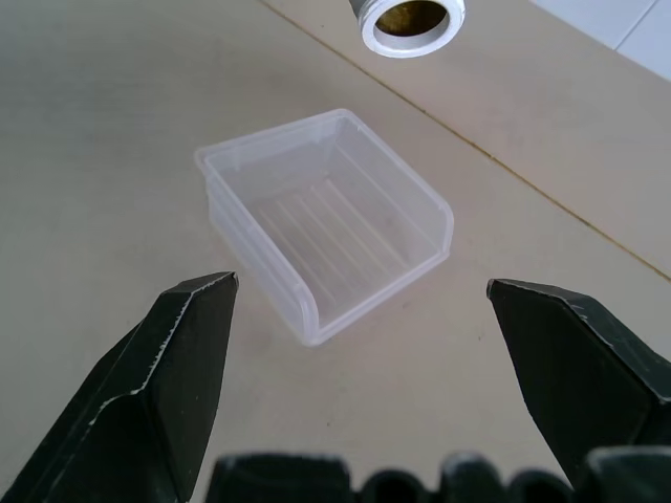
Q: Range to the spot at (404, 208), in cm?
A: 25.8 centimeters
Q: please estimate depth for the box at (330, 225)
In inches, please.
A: 10.0 inches
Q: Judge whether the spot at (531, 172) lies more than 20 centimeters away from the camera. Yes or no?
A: Yes
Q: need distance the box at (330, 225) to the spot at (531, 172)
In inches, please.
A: 7.8 inches
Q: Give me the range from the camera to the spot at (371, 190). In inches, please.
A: 10.6 inches
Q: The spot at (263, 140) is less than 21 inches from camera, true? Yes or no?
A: Yes
